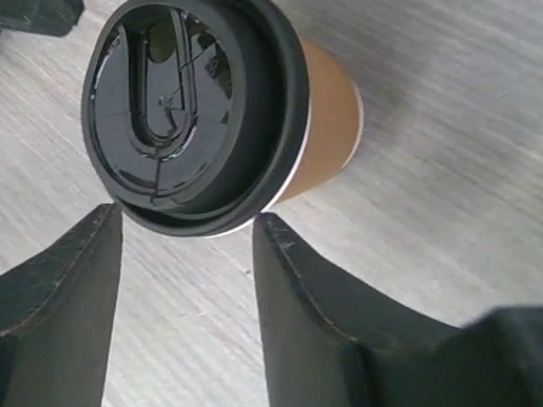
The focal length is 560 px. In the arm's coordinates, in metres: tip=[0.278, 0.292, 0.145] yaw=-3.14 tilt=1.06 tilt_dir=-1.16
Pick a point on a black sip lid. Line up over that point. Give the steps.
Black sip lid: at (185, 106)
Where the gripper would land: (245, 219)
Offset right in the image ≈ -0.015 m
Offset up in the image ≈ 0.035 m
Image right, in the arm's axes = (cos(yaw), sin(yaw)) = (cos(-3.14), sin(-3.14)) = (-1.000, -0.002)
Image up, in the arm's axes = (-sin(yaw), cos(yaw)) = (0.002, -1.000)
Move = offset right × image right + offset up × image up = -0.015 × (-1.000, -0.002) + 0.035 × (0.002, -1.000) = (0.015, -0.035) m
Target = tip + move = (0.278, 0.292) + (0.015, -0.035) = (0.293, 0.257) m
Length of the move = √(0.015² + (-0.035)²) = 0.038 m
Lined up before moving (within 0.02 m)? 0.038 ≥ 0.02, so no
